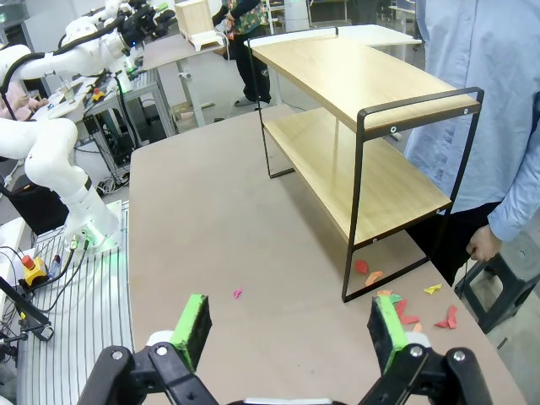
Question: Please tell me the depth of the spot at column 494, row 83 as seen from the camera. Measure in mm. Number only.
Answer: 400

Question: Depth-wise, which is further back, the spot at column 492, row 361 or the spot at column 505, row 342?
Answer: spot at column 505, row 342

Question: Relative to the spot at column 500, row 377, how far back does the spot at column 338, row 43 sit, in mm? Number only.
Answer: 175

